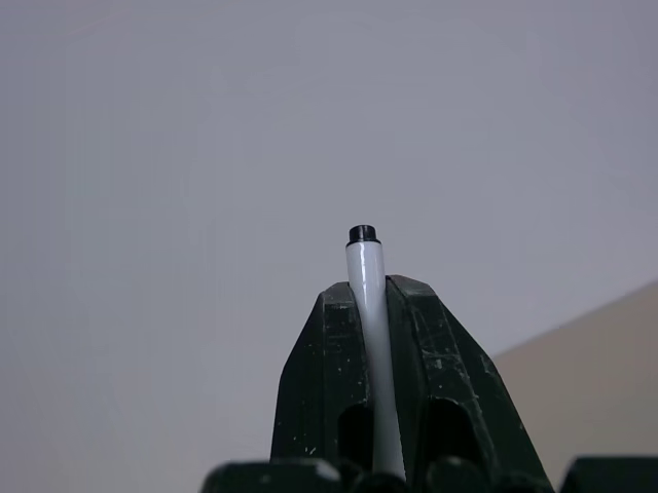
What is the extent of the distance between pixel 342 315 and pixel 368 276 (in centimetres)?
2.0

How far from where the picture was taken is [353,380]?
61mm

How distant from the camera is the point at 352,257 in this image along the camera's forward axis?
3.83 inches

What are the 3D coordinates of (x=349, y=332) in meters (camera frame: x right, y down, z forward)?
(0.003, 0.014, 0.070)

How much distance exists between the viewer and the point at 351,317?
0.074m

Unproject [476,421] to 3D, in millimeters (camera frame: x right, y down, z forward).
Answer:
(21, 25, 57)

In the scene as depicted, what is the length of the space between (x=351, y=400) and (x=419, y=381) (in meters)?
0.011

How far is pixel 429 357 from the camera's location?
64 mm

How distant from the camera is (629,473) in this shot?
0.169 ft

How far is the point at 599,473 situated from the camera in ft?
0.168

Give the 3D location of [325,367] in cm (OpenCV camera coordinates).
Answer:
(-0.1, 1.9, 6.4)

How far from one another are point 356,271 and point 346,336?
27 mm

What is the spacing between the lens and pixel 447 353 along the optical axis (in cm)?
6.5

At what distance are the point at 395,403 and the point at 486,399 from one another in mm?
24

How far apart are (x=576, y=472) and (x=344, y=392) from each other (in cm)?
3.2

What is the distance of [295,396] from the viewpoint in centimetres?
6.2

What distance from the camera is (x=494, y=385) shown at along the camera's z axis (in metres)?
0.061
